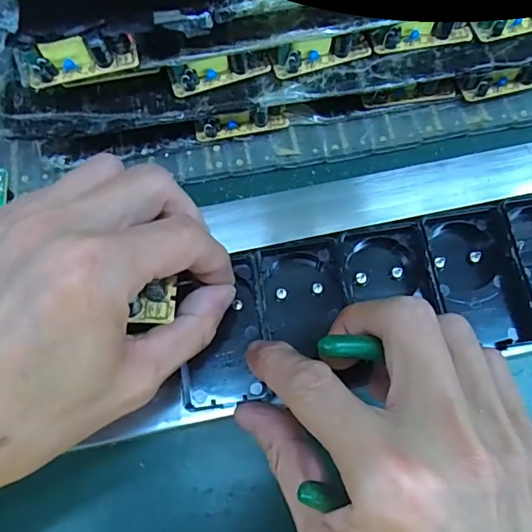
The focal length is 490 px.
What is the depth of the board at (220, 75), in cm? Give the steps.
Edges: (171, 84), (268, 58)
Real span ≈ 6.3 cm
Span in the image = √((268 - 171)² + (84 - 58)²) = 100 px
Distance from the camera = focal length · real span / span in the image = 490 · 6.3 / 100 = 30.9 cm
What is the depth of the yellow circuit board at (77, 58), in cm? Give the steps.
Edges: (29, 72), (137, 49)
Real span ≈ 6.2 cm
Span in the image = √((137 - 29)² + (72 - 49)²) = 110 px
Distance from the camera = focal length · real span / span in the image = 490 · 6.2 / 110 = 27.6 cm
